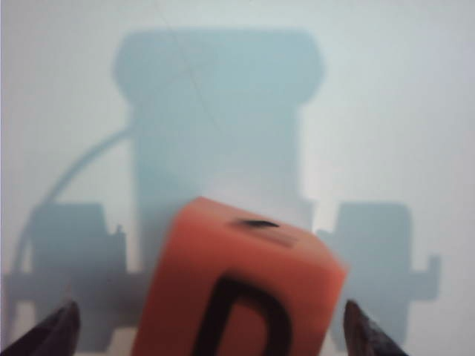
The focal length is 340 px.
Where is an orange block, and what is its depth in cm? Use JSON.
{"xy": [246, 285], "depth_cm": 9.1}
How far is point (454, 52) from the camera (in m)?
0.142
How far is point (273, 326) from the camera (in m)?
0.092
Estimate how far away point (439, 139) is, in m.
0.144
